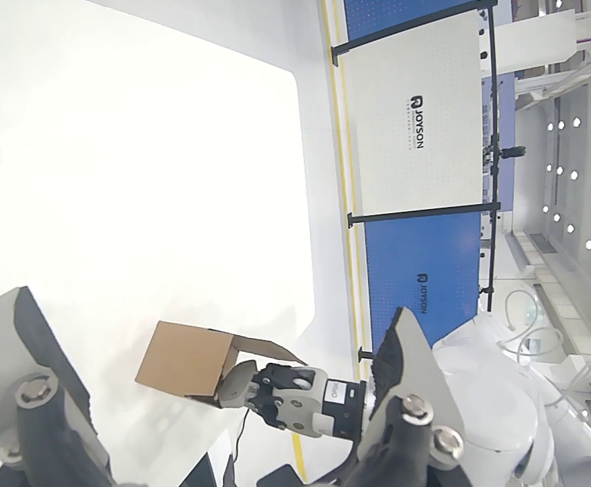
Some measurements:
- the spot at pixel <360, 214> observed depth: 3.4 m.
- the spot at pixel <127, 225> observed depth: 0.3 m.
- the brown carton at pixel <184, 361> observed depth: 0.3 m.
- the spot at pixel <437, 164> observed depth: 3.0 m.
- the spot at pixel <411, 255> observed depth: 3.3 m.
